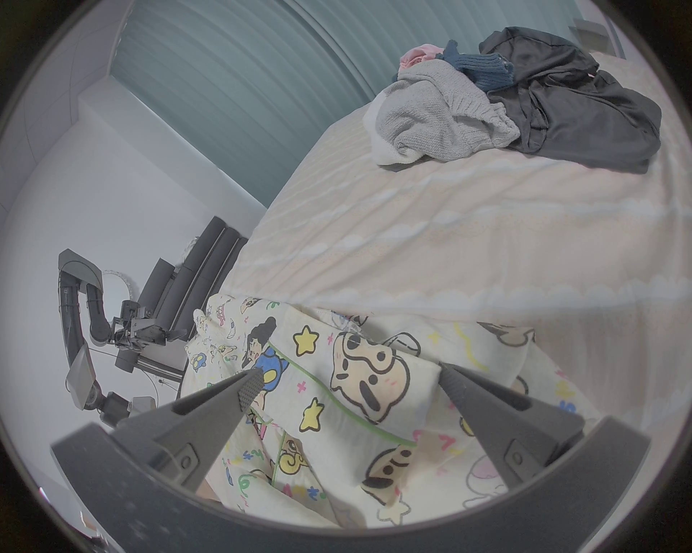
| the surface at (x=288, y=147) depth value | 140.5 centimeters |
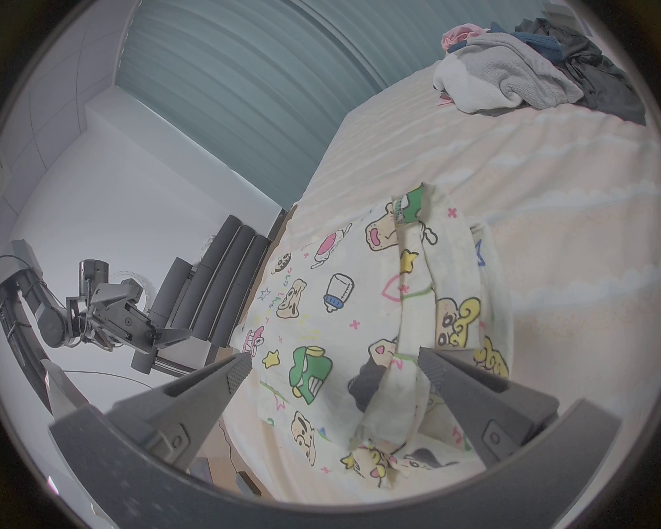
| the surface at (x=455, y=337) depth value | 9.1 centimeters |
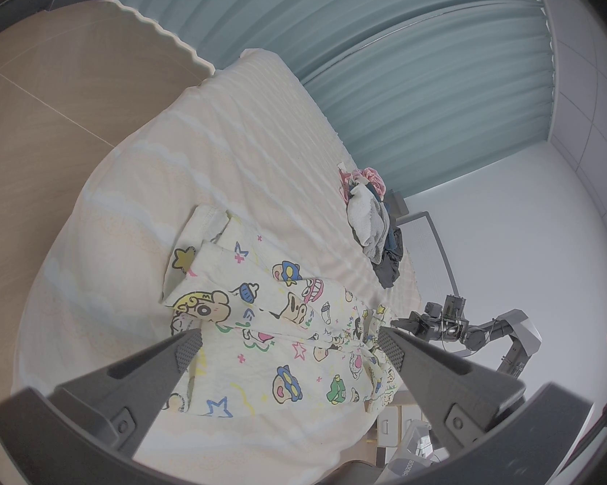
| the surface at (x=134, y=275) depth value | 10.1 centimeters |
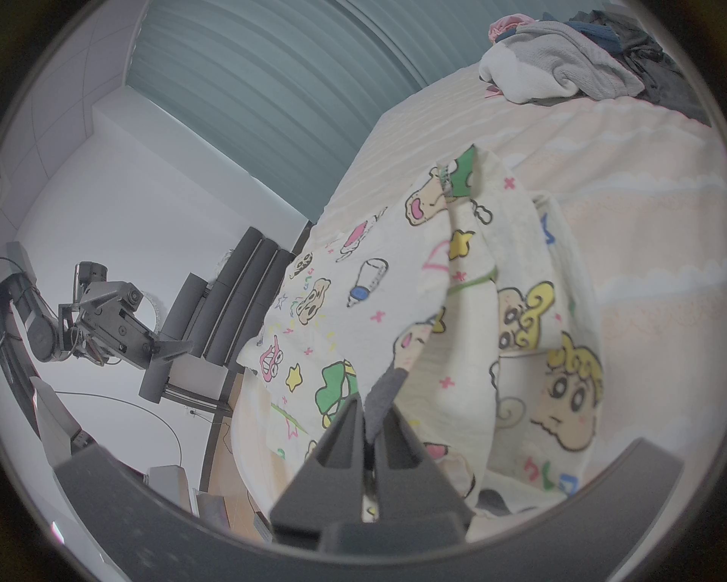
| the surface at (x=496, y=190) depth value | 9.7 centimeters |
